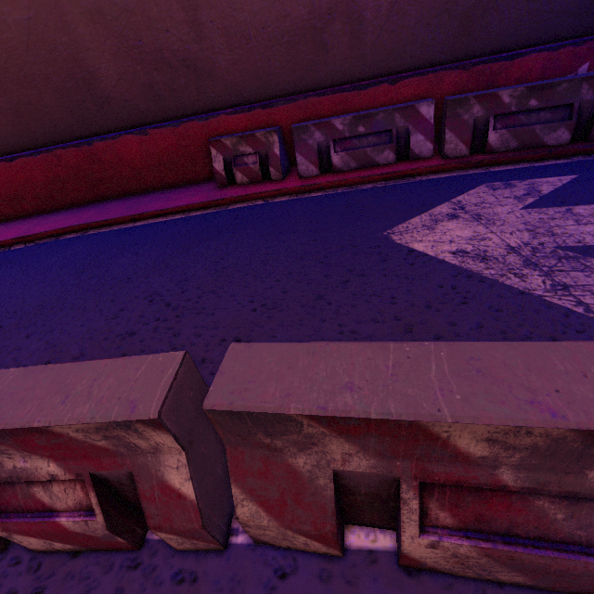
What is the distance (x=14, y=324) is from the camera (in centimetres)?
343

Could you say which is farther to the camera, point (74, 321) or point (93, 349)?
point (74, 321)

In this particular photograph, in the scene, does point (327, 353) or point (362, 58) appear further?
point (362, 58)

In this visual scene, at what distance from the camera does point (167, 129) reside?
6.36 metres

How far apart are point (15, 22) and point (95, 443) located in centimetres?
880

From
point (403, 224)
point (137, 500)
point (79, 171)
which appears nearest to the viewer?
point (137, 500)

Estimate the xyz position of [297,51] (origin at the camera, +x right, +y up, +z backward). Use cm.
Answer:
(1, 495, -599)

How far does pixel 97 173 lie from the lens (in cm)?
686

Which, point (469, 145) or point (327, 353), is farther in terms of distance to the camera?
point (469, 145)

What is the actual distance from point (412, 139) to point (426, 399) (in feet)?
18.5

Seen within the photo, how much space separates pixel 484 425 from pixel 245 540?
4.13 feet

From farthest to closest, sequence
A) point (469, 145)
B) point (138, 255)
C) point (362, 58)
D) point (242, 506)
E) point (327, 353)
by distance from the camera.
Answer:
point (362, 58), point (469, 145), point (138, 255), point (242, 506), point (327, 353)

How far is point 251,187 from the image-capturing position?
586 cm

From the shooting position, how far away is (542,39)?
5473 mm

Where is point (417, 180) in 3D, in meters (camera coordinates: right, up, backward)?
(2.02, 1.95, -4.98)

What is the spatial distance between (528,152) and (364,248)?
361 cm

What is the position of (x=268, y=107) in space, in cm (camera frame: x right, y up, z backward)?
(-58, 391, -612)

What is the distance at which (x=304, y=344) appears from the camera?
1.16 meters

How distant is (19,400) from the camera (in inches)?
46.5

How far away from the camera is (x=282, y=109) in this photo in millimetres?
6129

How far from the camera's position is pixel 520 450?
86 cm

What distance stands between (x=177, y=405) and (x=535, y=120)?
6.36m

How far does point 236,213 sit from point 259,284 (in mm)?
2508
